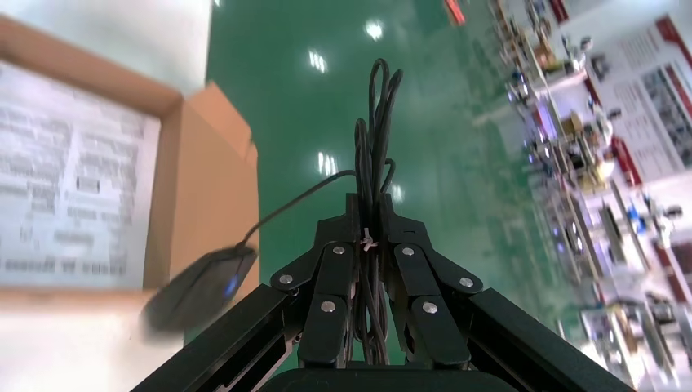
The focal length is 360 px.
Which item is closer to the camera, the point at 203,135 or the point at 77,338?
the point at 77,338

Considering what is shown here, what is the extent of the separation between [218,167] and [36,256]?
198 mm

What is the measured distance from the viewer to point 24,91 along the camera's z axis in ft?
1.056

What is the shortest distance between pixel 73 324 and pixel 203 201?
0.160 metres

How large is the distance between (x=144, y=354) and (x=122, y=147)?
207 millimetres

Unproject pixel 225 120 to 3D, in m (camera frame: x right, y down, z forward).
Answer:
(-0.160, -0.104, 0.464)

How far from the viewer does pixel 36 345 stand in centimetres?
28.1

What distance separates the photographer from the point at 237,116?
1.574 ft

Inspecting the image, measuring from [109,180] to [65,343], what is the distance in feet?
0.491

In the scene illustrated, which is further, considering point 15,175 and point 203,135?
point 203,135

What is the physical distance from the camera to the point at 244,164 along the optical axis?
0.509 metres

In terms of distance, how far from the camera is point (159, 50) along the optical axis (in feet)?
1.434

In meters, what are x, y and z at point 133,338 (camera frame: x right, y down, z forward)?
(-0.199, 0.128, 0.327)

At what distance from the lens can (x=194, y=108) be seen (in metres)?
0.411

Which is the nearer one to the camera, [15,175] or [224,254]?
[15,175]

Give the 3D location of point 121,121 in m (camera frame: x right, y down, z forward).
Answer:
(-0.239, -0.083, 0.374)

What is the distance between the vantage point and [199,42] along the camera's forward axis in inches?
18.99

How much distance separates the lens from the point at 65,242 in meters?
0.309

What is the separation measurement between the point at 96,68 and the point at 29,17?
91 millimetres

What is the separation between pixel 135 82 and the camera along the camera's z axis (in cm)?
36.3

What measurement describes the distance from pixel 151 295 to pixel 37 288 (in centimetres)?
8.2
